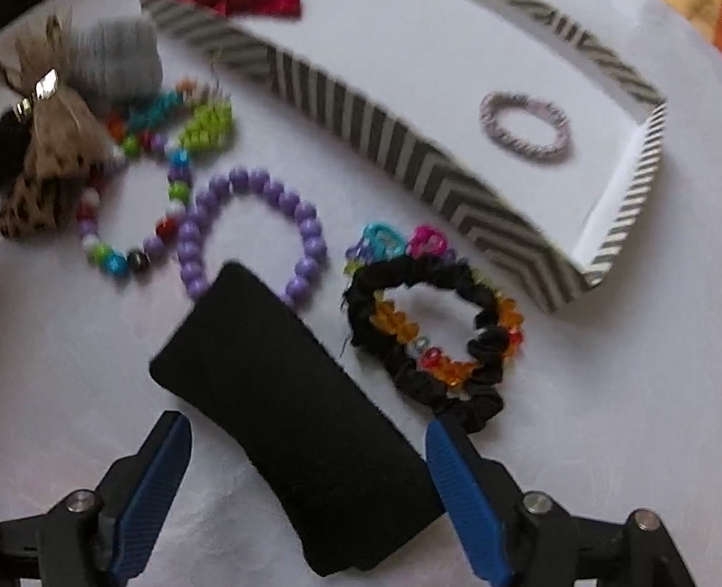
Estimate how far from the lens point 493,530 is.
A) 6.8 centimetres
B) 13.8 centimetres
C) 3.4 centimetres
A) 6.8 centimetres
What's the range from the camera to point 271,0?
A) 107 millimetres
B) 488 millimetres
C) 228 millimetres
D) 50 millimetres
C) 228 millimetres
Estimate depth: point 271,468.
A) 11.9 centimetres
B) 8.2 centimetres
A) 11.9 centimetres
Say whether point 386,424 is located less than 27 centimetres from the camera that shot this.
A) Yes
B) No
A) Yes
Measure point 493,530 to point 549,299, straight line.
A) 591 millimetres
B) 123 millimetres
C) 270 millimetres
B) 123 millimetres
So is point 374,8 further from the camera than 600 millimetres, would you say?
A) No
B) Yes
A) No
